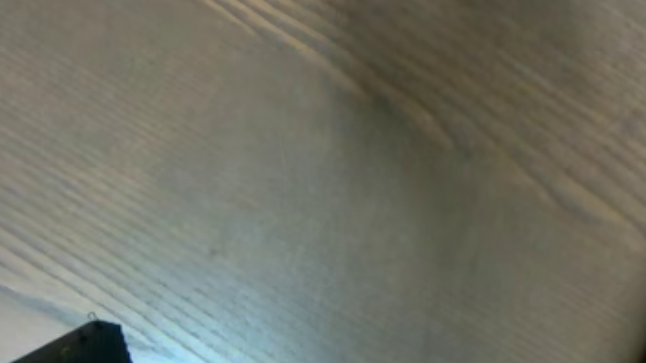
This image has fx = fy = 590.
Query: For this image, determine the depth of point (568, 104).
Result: The camera is 0.364m from point (568, 104).
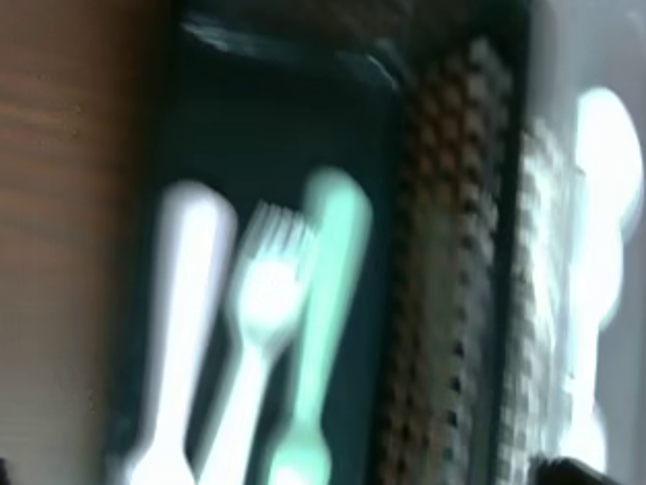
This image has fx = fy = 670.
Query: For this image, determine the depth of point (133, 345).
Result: The camera is 0.267m from point (133, 345).
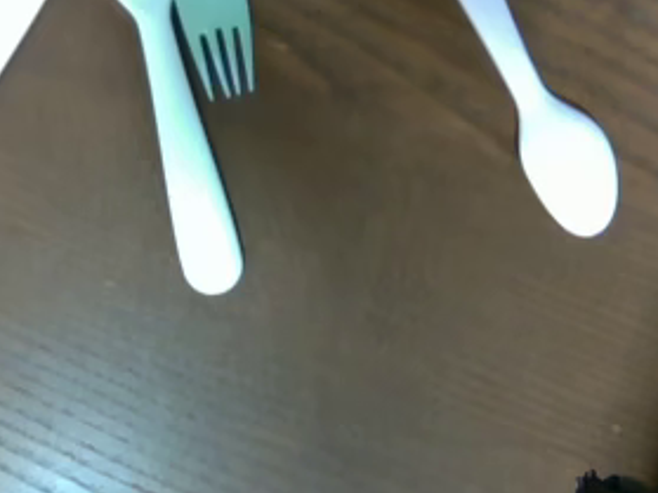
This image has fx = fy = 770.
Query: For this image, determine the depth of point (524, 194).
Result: The camera is 0.305m from point (524, 194).
